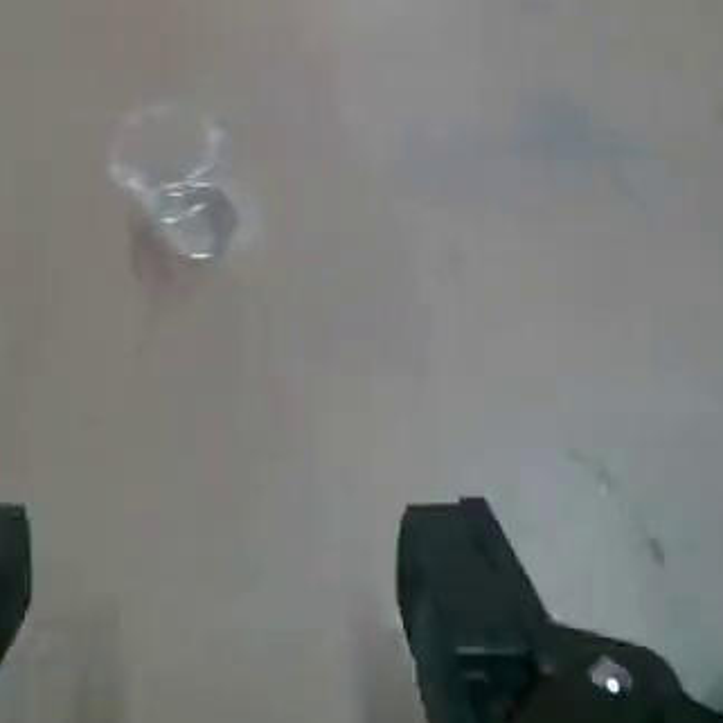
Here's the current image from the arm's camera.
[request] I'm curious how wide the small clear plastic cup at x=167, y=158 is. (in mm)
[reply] 43 millimetres
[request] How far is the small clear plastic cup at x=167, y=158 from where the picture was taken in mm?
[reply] 362 millimetres
